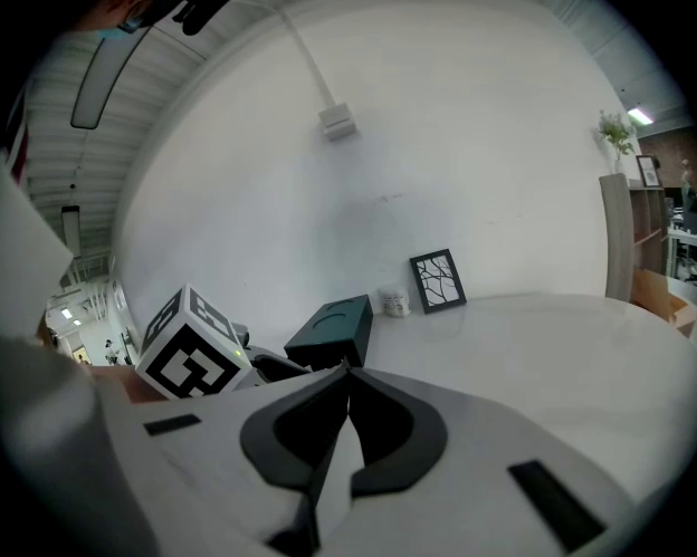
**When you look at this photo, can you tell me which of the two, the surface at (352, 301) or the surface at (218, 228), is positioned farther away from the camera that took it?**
The surface at (218, 228).

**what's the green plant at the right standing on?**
The wooden shelf unit

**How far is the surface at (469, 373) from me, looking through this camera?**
~0.199 m.

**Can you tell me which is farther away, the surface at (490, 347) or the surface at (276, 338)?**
The surface at (276, 338).

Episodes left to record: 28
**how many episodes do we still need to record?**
28 episodes

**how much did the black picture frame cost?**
Can't tell from the photo.

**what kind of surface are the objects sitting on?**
They're on a smooth white tabletop against a white wall.

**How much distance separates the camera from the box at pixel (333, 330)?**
~0.319 m.

